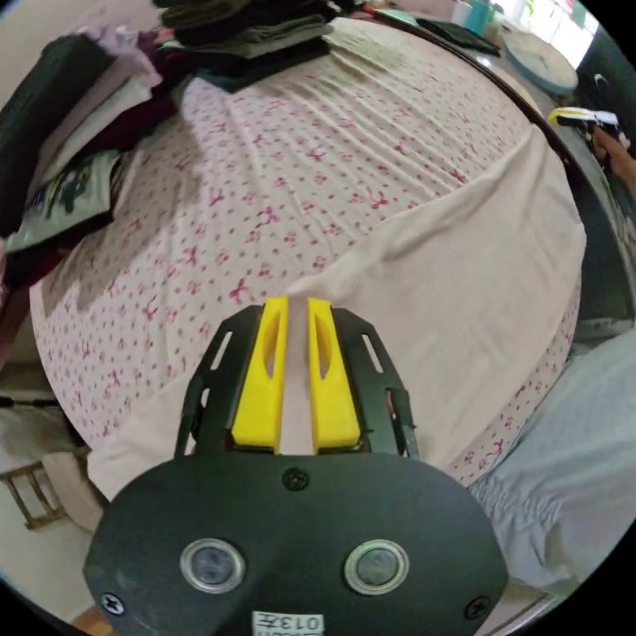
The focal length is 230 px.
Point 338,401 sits 0.074 m from the camera.
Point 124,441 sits 0.181 m from the camera.
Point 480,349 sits 0.201 m from the camera.
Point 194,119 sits 0.229 m from the camera.
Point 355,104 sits 0.229 m from the camera.
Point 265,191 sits 0.217 m from the camera.
